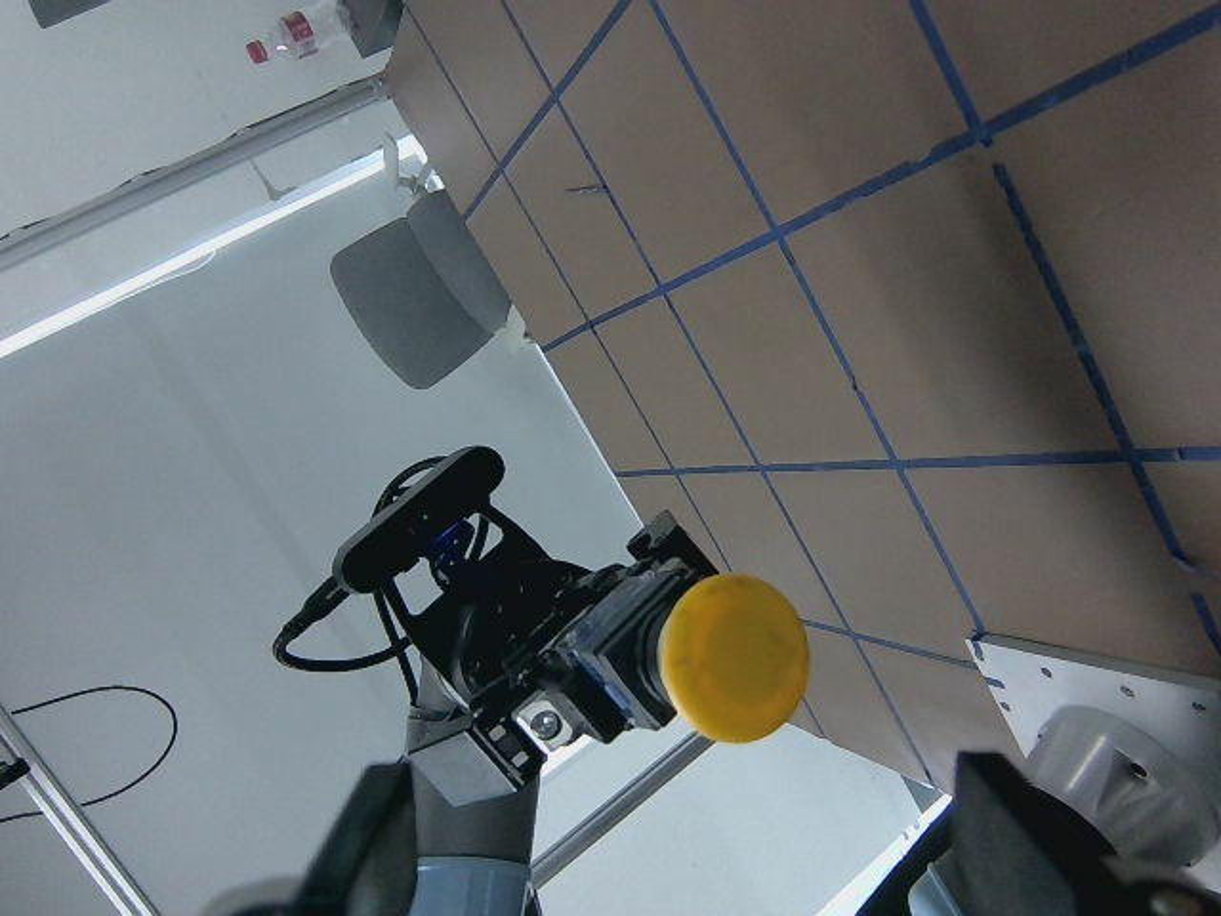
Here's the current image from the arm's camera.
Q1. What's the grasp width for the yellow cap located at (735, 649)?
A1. 3.8 cm.

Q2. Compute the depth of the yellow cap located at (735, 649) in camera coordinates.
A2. 21.8 cm.

